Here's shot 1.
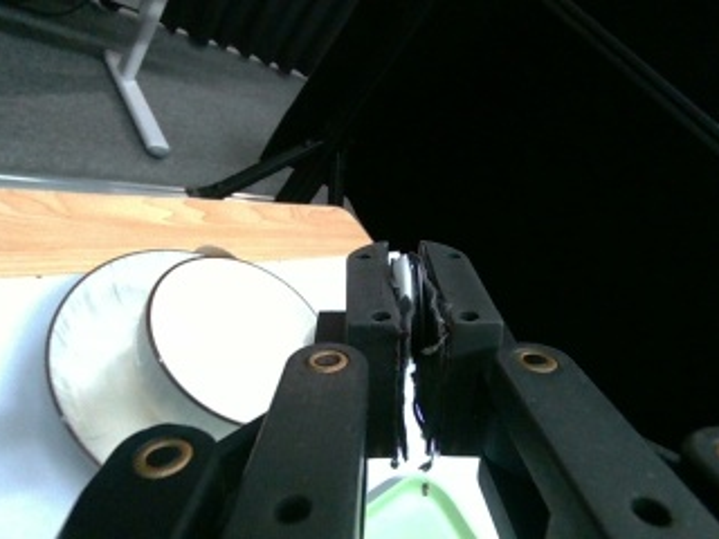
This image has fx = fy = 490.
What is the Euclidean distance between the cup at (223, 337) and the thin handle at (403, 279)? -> 21.1 centimetres
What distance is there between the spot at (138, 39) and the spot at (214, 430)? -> 170.4 centimetres
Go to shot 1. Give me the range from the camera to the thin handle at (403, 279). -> 9.7 centimetres
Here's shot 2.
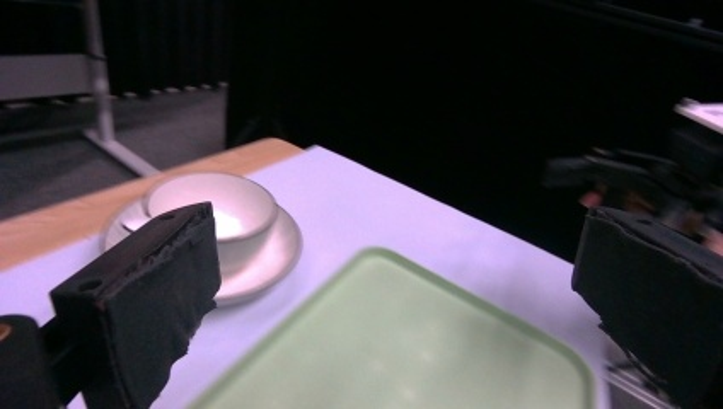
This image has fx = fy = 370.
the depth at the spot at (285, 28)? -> 139.1 centimetres
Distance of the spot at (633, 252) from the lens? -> 7.6 centimetres
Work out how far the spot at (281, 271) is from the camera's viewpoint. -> 35.8 centimetres
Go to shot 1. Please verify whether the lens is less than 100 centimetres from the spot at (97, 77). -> nope
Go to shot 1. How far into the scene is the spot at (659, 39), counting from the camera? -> 98.8 centimetres
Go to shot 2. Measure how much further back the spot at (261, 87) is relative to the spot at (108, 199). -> 103.9 centimetres
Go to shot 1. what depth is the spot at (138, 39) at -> 157.4 centimetres
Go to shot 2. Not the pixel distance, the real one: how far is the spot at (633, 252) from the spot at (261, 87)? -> 156.9 centimetres
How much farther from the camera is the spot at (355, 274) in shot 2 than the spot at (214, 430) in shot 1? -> 17.6 centimetres
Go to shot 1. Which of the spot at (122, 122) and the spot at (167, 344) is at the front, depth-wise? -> the spot at (167, 344)
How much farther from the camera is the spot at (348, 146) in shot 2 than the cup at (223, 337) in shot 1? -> 114.0 centimetres
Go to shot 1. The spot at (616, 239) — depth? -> 103.5 centimetres
